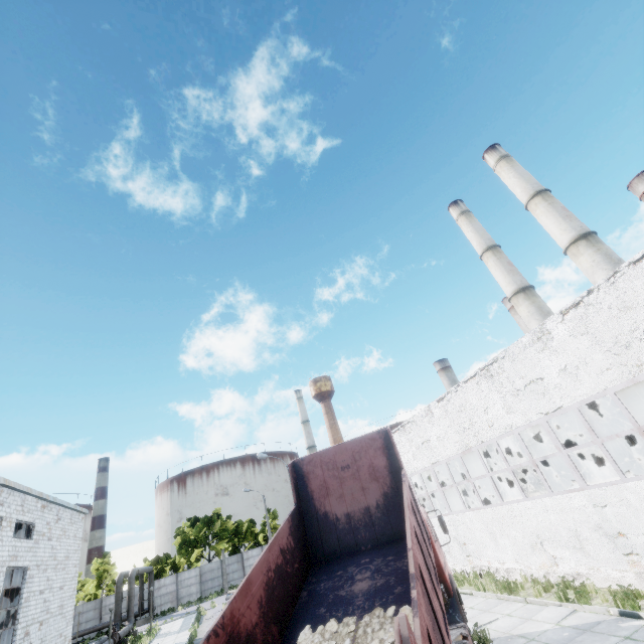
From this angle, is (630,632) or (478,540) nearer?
(630,632)

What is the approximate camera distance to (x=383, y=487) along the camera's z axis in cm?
840

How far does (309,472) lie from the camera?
9.24m

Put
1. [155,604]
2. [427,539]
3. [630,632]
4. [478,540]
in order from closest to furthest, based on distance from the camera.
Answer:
[427,539], [630,632], [478,540], [155,604]

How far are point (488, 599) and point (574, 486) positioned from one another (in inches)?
490

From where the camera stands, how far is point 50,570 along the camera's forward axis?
24.6 m

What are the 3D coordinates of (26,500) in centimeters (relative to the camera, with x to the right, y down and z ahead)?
(-2022, 1223, 2205)

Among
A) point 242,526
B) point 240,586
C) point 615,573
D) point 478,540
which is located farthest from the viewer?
point 242,526

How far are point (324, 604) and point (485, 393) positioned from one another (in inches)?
432

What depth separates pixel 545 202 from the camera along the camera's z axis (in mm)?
30047

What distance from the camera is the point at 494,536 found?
568 inches

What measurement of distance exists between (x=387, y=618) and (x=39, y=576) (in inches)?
1201

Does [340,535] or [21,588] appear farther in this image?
[21,588]

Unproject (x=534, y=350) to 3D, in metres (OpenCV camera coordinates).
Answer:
(7.98, 1.08, 12.08)

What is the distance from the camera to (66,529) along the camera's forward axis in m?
27.8

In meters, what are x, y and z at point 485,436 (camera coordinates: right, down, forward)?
(7.36, 5.14, 14.49)

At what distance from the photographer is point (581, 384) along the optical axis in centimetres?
1069

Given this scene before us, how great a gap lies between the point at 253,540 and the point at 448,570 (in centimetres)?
5701

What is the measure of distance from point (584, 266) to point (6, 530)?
45579 millimetres

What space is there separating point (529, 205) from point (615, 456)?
24.6 m

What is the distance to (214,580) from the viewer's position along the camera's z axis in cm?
4462

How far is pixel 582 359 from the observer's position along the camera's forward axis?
10609 millimetres

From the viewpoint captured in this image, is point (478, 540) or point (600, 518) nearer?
point (600, 518)
